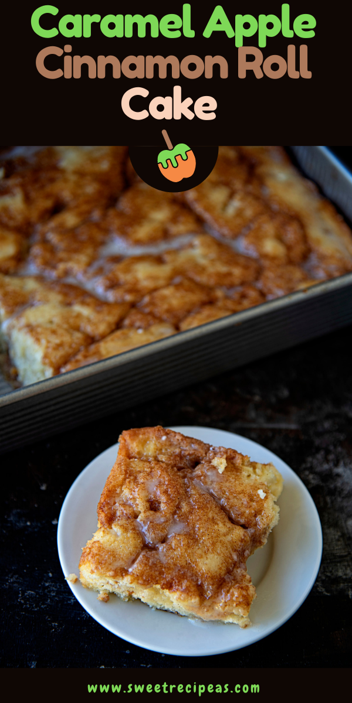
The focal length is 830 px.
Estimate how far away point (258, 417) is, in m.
0.654
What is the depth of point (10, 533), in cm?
56.7
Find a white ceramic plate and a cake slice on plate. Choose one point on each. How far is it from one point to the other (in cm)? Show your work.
White ceramic plate: at (264, 566), depth ≈ 52.4 cm
Cake slice on plate: at (180, 525), depth ≈ 50.6 cm
Gap in the image plane ≈ 6.1 cm
Depth gap = 52.4 - 50.6 = 1.8 cm
Total distance = sqrt(gap in the image plane^2 + depth gap^2) = sqrt(6.1^2 + 1.8^2) = 6.4 cm
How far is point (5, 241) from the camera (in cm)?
72.0
